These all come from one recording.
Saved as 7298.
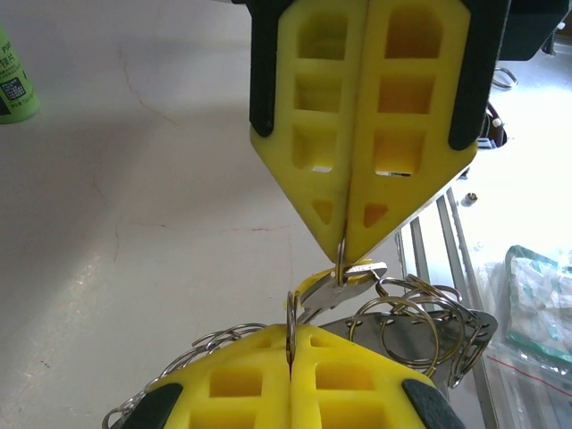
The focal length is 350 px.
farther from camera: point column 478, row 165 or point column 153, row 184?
Point column 478, row 165
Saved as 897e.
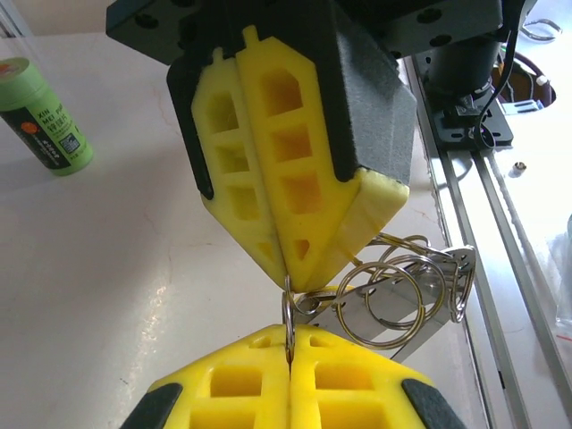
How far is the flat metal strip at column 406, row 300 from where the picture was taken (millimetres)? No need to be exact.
123 millimeters
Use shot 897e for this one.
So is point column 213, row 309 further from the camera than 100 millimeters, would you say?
Yes
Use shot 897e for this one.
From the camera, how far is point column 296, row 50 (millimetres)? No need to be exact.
74 millimeters
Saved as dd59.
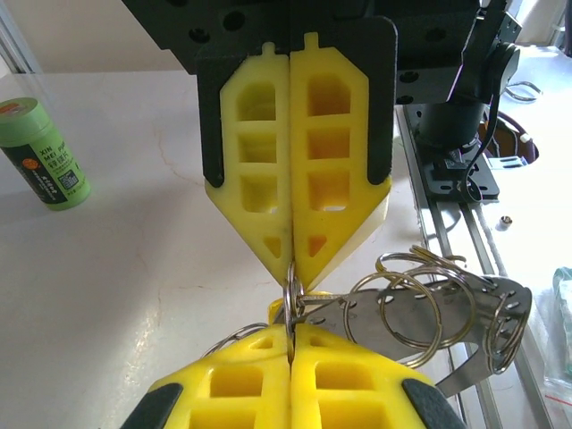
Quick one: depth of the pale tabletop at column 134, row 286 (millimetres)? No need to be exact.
302 millimeters
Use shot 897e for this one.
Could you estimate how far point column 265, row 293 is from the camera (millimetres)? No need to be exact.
264 millimeters
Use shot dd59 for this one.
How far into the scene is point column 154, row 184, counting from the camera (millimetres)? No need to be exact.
398 millimeters
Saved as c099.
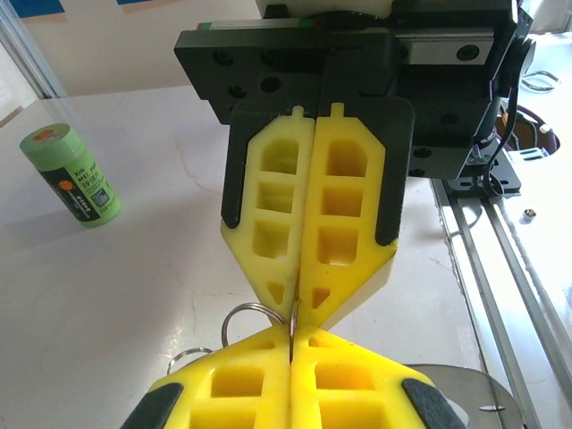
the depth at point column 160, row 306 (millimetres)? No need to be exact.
311 millimeters
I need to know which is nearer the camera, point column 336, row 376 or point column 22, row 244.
Point column 336, row 376
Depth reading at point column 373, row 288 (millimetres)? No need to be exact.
97 millimeters
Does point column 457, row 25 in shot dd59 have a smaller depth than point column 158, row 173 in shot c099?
Yes
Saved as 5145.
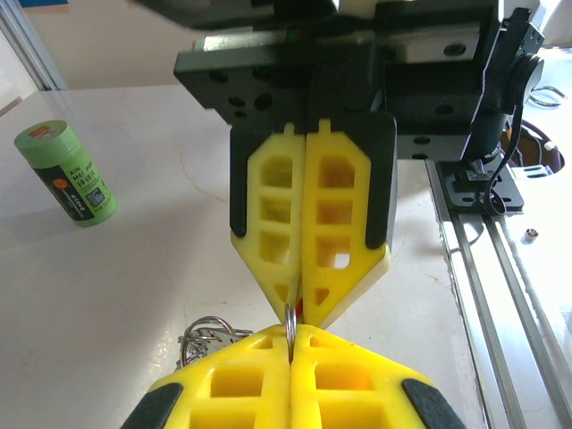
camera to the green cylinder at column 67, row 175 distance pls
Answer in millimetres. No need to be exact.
344 millimeters
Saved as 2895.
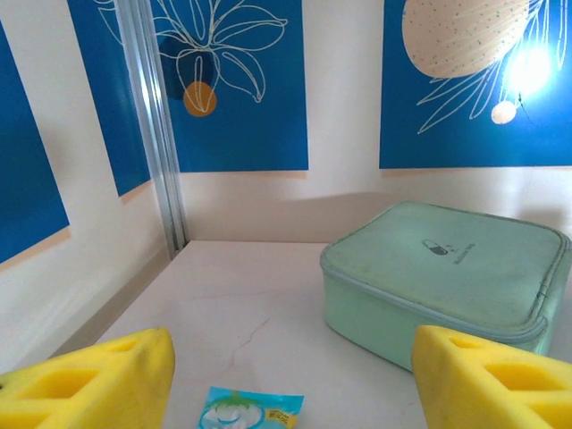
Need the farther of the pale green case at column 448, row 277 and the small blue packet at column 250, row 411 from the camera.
The pale green case
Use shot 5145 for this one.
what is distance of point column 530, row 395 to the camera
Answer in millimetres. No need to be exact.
229 millimeters
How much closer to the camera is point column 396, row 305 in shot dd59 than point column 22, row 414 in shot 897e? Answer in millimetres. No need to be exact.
120 millimeters
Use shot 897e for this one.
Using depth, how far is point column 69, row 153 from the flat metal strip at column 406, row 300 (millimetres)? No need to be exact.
368 millimeters
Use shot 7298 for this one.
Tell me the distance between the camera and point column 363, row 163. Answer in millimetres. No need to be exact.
77 millimeters
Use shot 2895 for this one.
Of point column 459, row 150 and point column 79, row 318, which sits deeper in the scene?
Point column 459, row 150
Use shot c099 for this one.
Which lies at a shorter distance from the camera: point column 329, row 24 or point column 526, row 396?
Point column 329, row 24
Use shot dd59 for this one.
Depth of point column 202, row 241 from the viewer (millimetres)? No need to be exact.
334 millimeters
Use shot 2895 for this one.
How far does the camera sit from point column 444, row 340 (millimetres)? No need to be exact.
79 millimeters
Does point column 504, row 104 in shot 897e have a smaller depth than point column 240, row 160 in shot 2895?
Yes
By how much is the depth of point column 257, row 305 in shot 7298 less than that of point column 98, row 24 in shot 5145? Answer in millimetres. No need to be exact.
421 millimeters
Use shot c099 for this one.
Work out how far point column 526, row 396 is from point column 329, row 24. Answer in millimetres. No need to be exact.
253 millimeters
